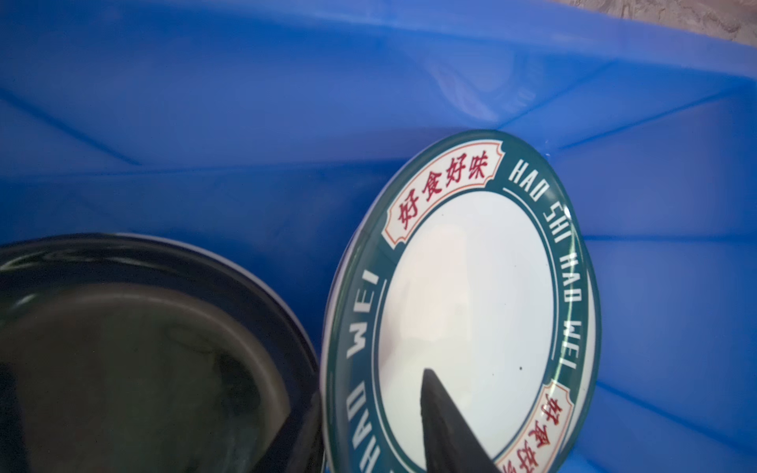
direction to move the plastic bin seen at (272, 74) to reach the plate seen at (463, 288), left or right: right
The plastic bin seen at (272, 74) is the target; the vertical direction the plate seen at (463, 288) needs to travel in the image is up.
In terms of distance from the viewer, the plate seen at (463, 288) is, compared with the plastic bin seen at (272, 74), farther.
